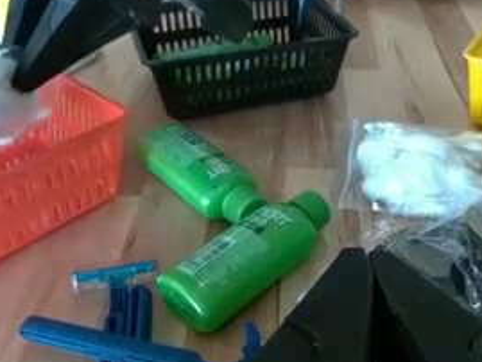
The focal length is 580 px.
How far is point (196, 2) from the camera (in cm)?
25.5
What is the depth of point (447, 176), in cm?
34.6
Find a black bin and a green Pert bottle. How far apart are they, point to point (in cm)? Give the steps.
Black bin: at (221, 83), depth ≈ 42.0 cm
Green Pert bottle: at (264, 246), depth ≈ 29.1 cm
Offset across the image ≈ 11.3 cm
Depth offset = 42.0 - 29.1 = 12.9 cm
Distance = sqrt(offset across the image^2 + depth offset^2) = sqrt(11.3^2 + 12.9^2) = 17.1 cm
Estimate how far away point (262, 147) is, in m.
0.404
